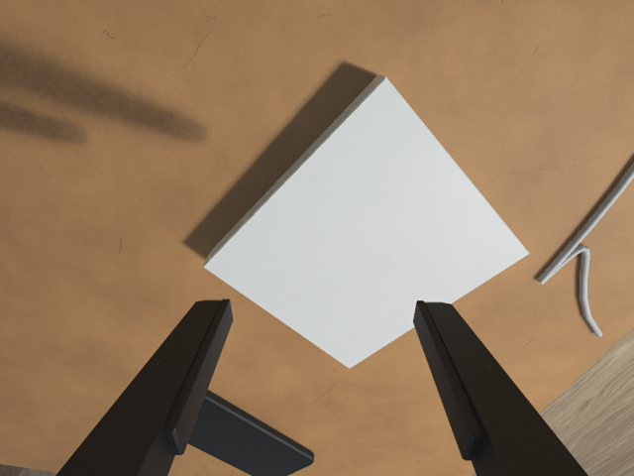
the phone near (x=246, y=440) depth value (inches) = 11.6
pixel (x=483, y=292) depth value (inches) = 8.5
pixel (x=142, y=192) depth value (inches) = 7.2
the box near (x=365, y=232) depth value (inches) = 6.7
pixel (x=388, y=269) depth value (inches) = 7.2
